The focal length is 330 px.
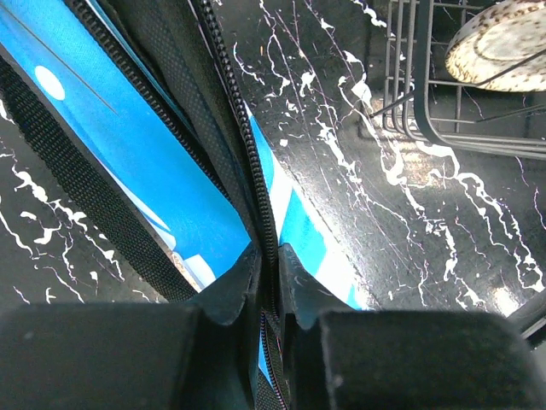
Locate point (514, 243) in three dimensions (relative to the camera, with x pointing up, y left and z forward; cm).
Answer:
(-3.3, -22.6, 31.0)

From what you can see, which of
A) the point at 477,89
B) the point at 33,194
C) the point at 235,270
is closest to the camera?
the point at 235,270

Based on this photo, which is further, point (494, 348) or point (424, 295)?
point (424, 295)

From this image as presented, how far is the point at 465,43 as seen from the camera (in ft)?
0.710

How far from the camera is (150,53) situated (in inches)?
4.44

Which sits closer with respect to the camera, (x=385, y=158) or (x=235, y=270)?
(x=235, y=270)

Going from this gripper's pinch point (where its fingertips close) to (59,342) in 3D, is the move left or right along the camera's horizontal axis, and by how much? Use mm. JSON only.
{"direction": "left", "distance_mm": 19}

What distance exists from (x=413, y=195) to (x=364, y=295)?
99 mm

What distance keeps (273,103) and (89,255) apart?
194mm

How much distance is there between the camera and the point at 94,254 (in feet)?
0.874

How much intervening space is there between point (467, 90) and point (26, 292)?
40.8 cm

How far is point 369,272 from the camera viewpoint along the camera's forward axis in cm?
29.5

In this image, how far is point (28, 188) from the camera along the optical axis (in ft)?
0.842

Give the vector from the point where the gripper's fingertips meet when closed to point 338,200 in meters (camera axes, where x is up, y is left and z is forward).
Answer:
(0.026, -0.057, 0.137)

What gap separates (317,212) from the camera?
0.285 metres

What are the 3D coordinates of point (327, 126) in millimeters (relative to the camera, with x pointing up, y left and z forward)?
(68, -45, 280)

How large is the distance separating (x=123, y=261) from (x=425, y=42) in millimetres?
257

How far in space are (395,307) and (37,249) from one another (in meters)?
0.305

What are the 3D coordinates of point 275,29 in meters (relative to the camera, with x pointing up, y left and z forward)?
(0.145, -0.001, 0.269)

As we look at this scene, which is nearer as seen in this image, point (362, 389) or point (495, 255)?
point (362, 389)

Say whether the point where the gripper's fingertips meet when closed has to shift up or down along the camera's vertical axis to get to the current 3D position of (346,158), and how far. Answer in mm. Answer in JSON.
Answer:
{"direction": "up", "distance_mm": 62}

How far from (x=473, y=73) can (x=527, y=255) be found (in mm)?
181

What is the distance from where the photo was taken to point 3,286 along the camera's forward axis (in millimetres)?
260

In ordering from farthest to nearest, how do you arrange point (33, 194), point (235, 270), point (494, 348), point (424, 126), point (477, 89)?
point (477, 89)
point (33, 194)
point (424, 126)
point (235, 270)
point (494, 348)

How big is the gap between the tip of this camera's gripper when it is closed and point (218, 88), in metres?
0.072

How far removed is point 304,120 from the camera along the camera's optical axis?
0.278 meters

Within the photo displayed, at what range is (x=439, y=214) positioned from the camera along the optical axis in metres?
0.298
